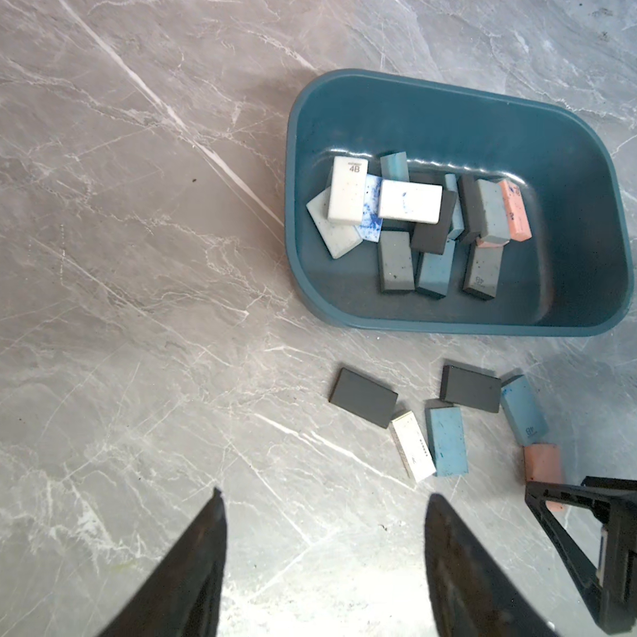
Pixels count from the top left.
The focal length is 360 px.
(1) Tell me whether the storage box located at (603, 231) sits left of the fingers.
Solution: No
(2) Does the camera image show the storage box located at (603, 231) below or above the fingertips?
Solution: The storage box located at (603, 231) appears above the fingertips in the camera image.
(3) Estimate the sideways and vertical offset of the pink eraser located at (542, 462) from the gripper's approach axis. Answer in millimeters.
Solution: It's 161 millimeters to the right and 127 millimeters down.
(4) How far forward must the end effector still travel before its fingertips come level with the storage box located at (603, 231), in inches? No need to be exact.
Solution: 8 inches or so.
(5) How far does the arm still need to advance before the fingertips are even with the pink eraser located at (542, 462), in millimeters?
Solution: Approximately 129 millimeters.
